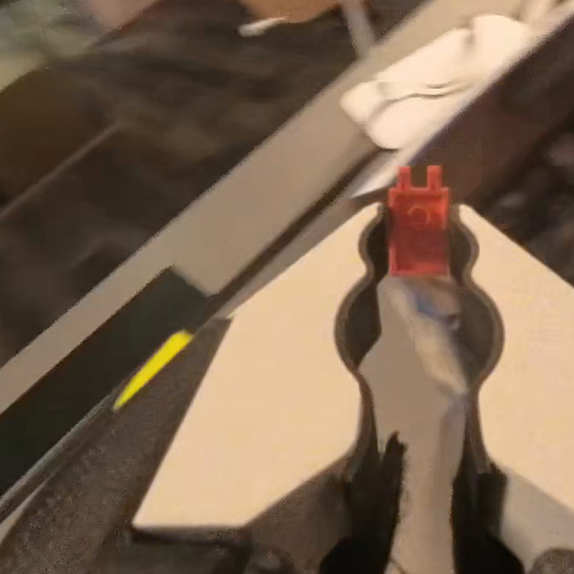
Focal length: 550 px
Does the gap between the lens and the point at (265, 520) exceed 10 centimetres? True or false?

false

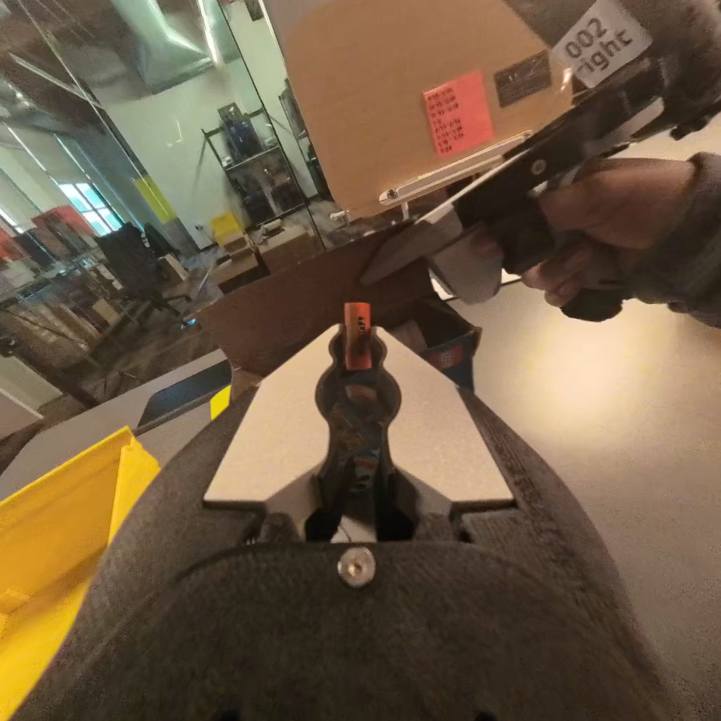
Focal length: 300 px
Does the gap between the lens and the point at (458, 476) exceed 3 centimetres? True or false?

true

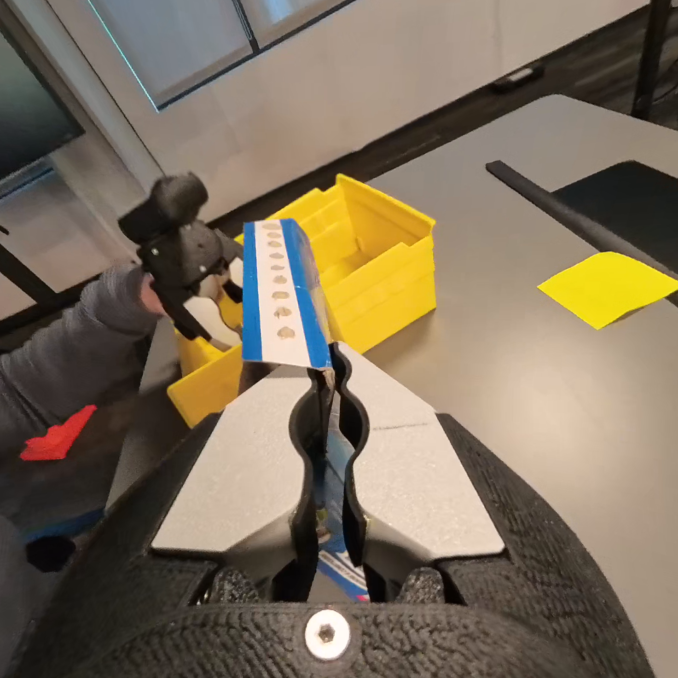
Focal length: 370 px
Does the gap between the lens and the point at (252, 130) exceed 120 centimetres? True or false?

true

